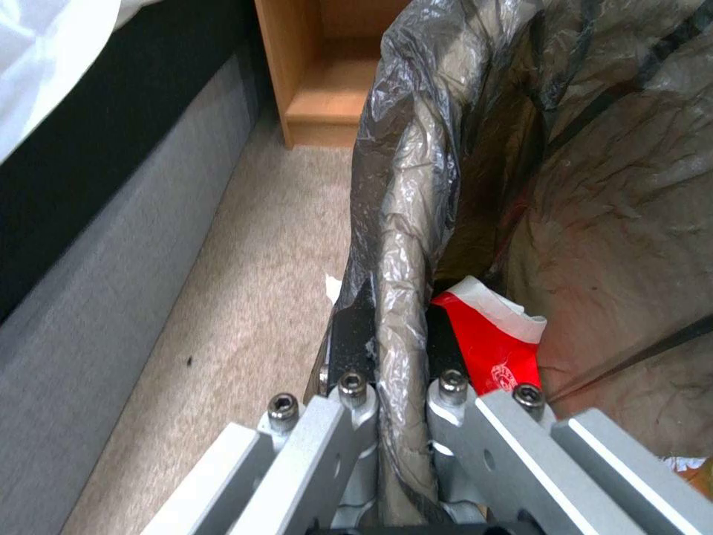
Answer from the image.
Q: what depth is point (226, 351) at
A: 546mm
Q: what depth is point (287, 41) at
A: 745mm
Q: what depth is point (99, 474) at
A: 465mm
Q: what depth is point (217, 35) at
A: 626mm
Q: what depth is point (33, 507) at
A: 397mm
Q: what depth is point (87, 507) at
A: 446mm
